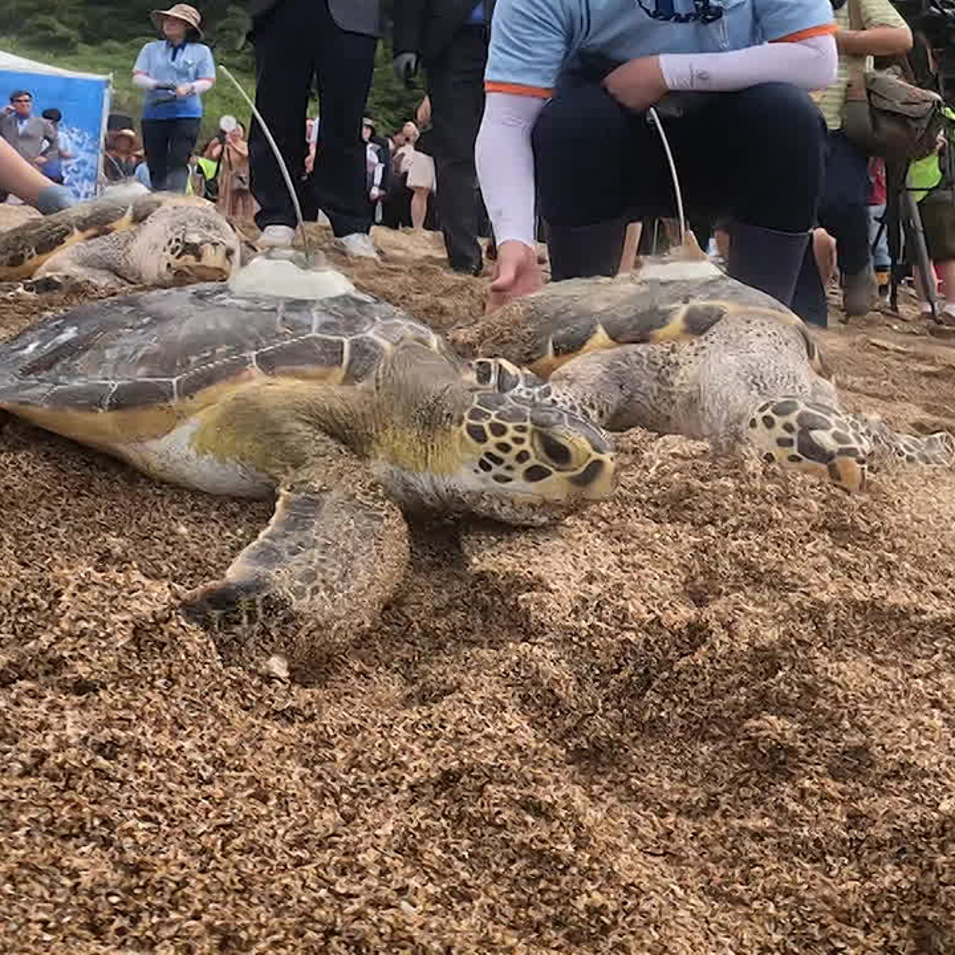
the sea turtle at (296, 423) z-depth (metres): 1.54
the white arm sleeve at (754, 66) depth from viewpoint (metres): 2.22
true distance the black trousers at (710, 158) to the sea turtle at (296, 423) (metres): 1.14
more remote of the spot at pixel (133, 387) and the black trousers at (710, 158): black trousers at (710, 158)
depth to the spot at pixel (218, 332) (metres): 1.59
